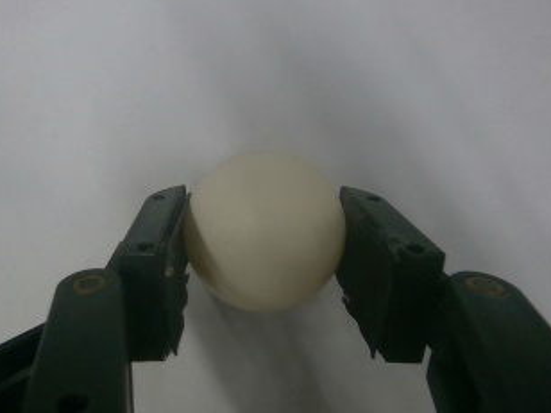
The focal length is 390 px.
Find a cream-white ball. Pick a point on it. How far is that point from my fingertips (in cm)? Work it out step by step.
Where the fingertips would meet: pixel (253, 220), depth: about 11.2 cm
Cream-white ball: pixel (263, 231), depth: about 7.2 cm
Ahead = object depth - fingertip depth = 7.2 - 11.2 = -4.0 cm
Right of the fingertips: about -0.1 cm
Down from the fingertips: about 0.0 cm
Total distance = sqrt(ahead^2 + right^2 + down^2) = sqrt((-4.0)^2 + (-0.1)^2 + 0.0^2) = 4.0 cm
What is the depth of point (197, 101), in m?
0.134
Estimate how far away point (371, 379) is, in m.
0.124
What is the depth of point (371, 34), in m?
0.140
